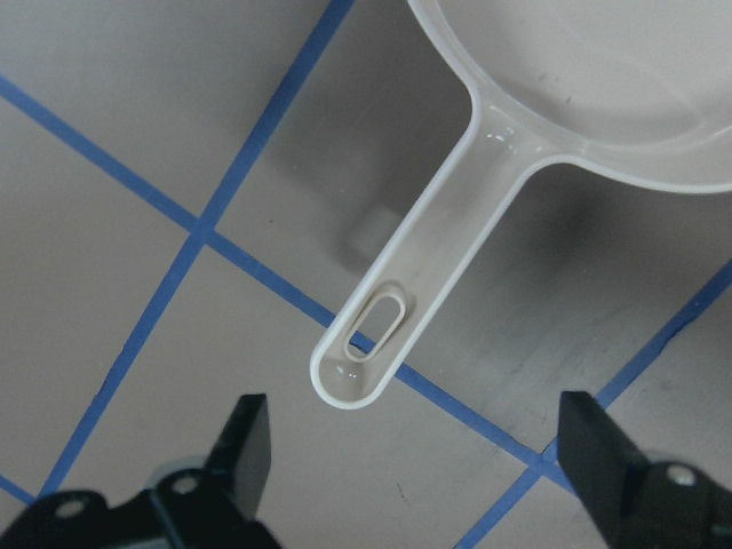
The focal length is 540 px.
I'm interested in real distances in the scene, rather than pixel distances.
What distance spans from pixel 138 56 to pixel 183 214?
83 mm

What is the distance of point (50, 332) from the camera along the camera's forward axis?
32.4 centimetres

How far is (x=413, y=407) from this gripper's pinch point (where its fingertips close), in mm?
159

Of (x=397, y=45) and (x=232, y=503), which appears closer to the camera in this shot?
(x=232, y=503)

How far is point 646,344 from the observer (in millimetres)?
287

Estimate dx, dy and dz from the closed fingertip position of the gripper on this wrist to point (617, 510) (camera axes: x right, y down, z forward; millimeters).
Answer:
(39, 11, -48)

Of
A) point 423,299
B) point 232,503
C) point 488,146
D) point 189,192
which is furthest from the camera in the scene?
point 189,192

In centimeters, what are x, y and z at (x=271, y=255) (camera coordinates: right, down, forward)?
(-5.7, -1.0, 29.6)

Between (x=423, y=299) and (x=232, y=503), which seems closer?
(x=232, y=503)

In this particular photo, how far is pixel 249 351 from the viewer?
0.313 metres

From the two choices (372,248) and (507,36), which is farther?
(372,248)

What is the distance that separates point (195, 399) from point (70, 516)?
24.6cm

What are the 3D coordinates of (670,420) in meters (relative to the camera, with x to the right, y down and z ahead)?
(0.165, 0.082, 0.298)

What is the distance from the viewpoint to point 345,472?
329 mm

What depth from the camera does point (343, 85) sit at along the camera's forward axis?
26.7 cm

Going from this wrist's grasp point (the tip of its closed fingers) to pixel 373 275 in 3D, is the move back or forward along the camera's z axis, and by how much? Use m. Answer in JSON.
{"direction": "forward", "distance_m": 0.071}

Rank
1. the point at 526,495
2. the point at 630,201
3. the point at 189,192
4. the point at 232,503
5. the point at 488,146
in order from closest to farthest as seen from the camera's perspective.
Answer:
the point at 232,503 < the point at 488,146 < the point at 630,201 < the point at 189,192 < the point at 526,495

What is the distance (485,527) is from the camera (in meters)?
0.330

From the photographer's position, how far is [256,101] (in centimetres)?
27.4

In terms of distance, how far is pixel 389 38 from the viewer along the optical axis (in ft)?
0.850

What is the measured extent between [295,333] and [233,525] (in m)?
0.226

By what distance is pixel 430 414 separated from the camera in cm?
31.2

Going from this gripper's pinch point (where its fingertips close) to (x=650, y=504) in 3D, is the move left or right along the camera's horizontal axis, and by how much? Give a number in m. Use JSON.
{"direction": "right", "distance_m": 0.036}

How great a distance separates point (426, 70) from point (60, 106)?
0.196m

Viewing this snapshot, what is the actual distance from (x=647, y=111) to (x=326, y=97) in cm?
15.5

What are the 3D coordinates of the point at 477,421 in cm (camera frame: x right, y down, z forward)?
(5.9, 8.6, 31.0)

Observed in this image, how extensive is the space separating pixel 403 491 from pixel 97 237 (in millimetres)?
235
